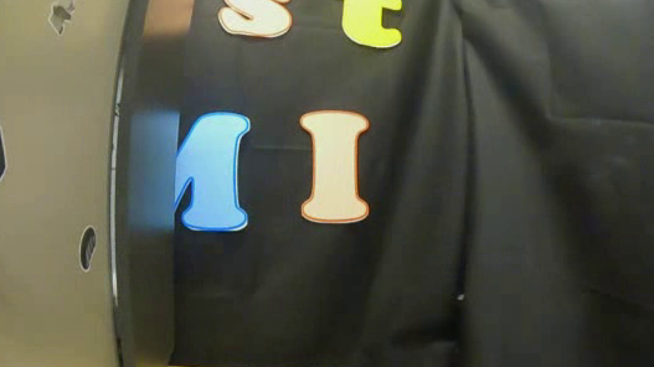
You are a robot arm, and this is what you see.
Q1. I need the actual distance from the point at (142, 26) to the point at (41, 342), not the on-screen one. Measure in metres.
A1. Approximately 0.336 m.

Q2. I need the actual distance from the point at (349, 207) to the point at (516, 141), not the on-screen one. Measure in metres.
A2. Approximately 0.412 m.

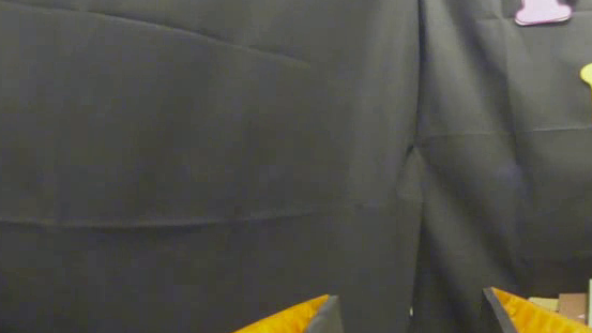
Q3. I need the actual distance from the point at (505, 19) to the point at (516, 134), not the on-screen one. Measure in metres.
A3. Approximately 0.460 m.

Q4. I need the actual distance from the point at (448, 104) to the point at (297, 145), not the on-screen one. Measure in metres.
A4. Approximately 0.547 m.

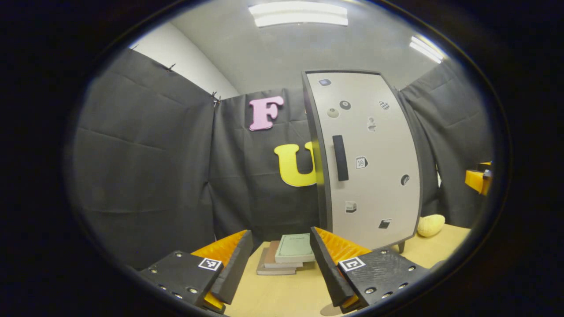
Q5. I need the actual distance from the point at (326, 187) to the point at (253, 76), not the on-screen one. Measure in metres.
A5. Approximately 2.730 m.

Q6. I need the actual distance from the point at (296, 133) to the point at (190, 111), not the on-screen one. Measure in metres.
A6. Approximately 0.909 m.

